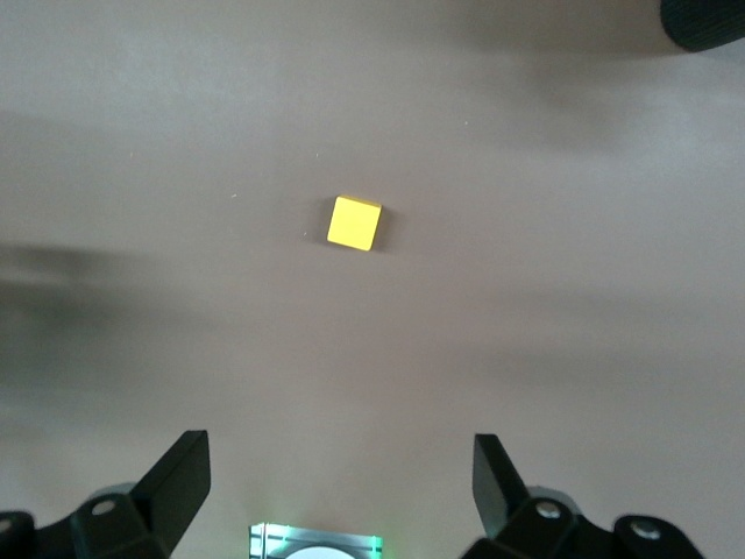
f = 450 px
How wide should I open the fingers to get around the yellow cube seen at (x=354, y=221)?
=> 48 millimetres
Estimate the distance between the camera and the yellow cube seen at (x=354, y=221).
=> 495 millimetres
